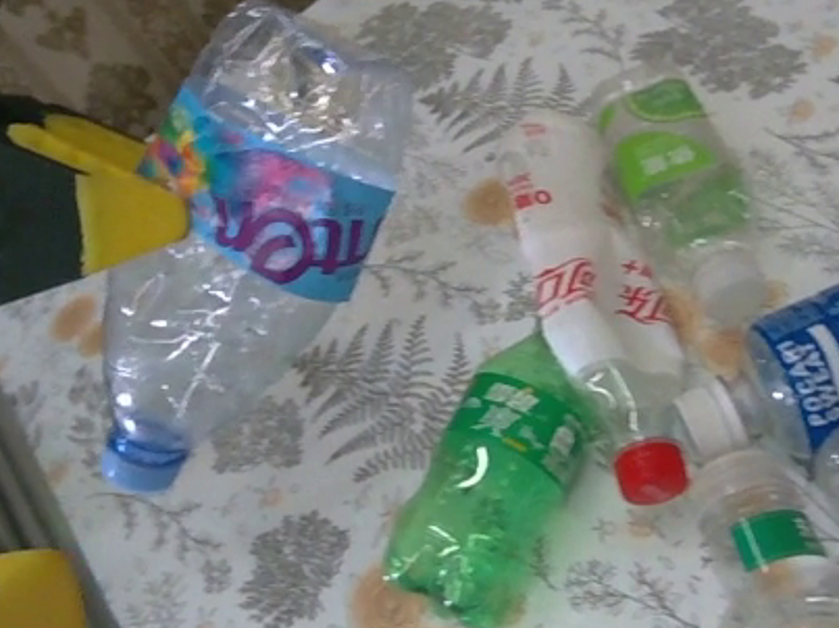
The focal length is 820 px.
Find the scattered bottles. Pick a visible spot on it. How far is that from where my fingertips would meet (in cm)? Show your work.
Where the fingertips would meet: pixel (484, 585), depth ≈ 9.3 cm
Scattered bottles: pixel (490, 495), depth ≈ 34.6 cm
Forward = object depth − fingertip depth = 34.6 − 9.3 = 25.3 cm
Right of the fingertips ≈ 0.6 cm
Down from the fingertips ≈ 5.8 cm
Total distance = √(forward² + right² + down²) = √(25.3² + 0.6² + 5.8²) = 26.0 cm
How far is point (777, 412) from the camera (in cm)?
33.1
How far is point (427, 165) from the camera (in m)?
0.57
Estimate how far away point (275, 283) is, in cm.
28.7
